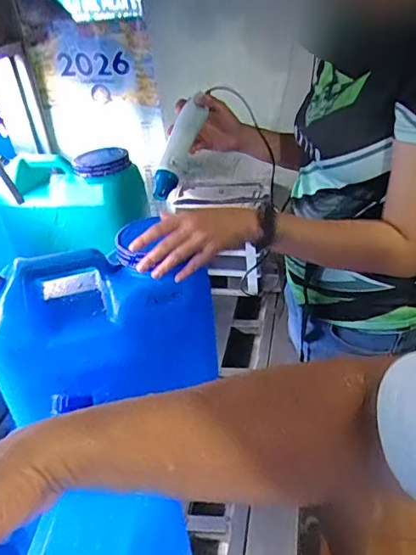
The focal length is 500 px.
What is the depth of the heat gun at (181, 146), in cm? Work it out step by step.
Opposite edges: (202, 93), (155, 199)
Real size ~ 19.5 cm
Size in the image = sqrt((202 - 155)**2 + (199 - 93)**2) = 116 px
Depth = focal length * real size / size in the image = 500 * 19.5 / 116 = 84.1 cm
